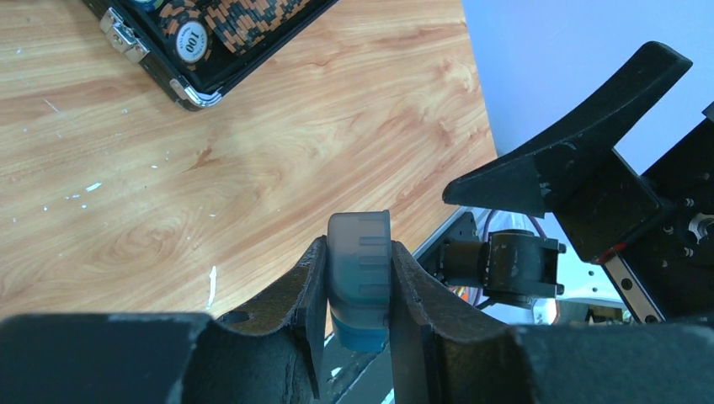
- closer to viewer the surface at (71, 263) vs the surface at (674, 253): The surface at (674, 253).
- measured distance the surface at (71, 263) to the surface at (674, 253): 328 millimeters.
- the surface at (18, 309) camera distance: 202 millimeters.
